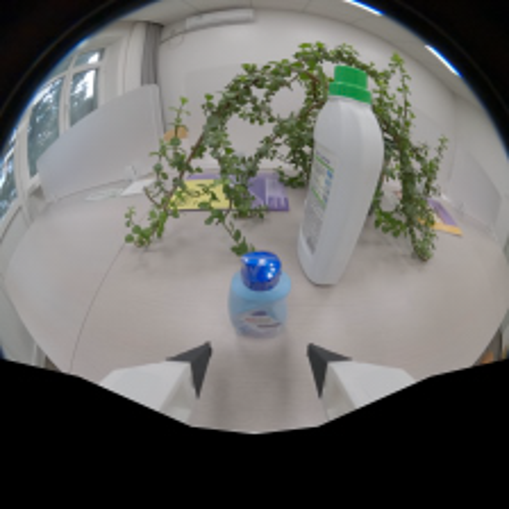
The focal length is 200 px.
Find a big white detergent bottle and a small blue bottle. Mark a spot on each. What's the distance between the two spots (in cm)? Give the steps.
Big white detergent bottle: at (348, 142), depth ≈ 12.5 cm
Small blue bottle: at (257, 305), depth ≈ 14.7 cm
Gap across the image ≈ 14.7 cm
Depth gap = 14.7 − 12.5 = 2.2 cm
Total distance = √(gap across the image² + depth gap²) = √(14.7² + 2.2²) = 14.9 cm
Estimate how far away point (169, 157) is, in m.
0.237
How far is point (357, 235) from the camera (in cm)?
19.0
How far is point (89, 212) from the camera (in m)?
0.411
